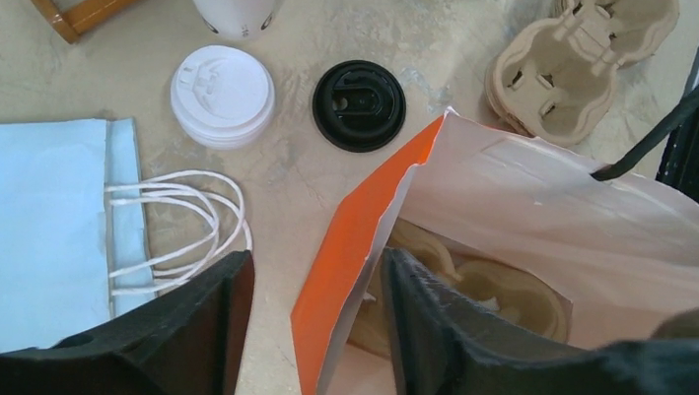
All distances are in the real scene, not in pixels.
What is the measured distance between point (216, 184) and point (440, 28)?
27.1cm

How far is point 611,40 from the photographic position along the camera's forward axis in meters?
0.427

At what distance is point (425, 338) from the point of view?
0.327 ft

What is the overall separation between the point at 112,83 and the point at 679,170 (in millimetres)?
571

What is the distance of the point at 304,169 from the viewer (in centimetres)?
39.3

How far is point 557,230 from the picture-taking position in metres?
0.232

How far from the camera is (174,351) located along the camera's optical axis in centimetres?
8.1

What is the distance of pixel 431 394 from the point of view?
9.2 cm

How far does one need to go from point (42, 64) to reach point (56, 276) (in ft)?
0.620

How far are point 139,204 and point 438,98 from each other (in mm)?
295

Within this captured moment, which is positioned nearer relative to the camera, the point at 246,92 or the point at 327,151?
the point at 246,92

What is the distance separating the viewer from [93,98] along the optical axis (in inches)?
14.61

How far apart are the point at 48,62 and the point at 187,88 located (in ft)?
0.455

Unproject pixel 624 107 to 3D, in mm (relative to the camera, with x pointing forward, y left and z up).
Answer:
(452, -294, 96)

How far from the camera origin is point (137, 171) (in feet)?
1.190

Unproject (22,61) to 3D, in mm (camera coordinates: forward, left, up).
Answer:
(365, 292, 121)

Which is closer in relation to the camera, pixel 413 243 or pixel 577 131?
pixel 413 243

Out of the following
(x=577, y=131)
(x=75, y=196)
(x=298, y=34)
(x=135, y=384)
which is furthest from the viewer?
(x=298, y=34)

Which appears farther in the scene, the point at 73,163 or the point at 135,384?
the point at 73,163

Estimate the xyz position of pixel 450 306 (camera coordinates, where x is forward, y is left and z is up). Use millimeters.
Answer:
(96, -22, -24)

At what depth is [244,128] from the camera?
1.195 ft

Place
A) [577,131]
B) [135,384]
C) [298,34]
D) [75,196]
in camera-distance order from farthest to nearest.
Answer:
1. [298,34]
2. [577,131]
3. [75,196]
4. [135,384]
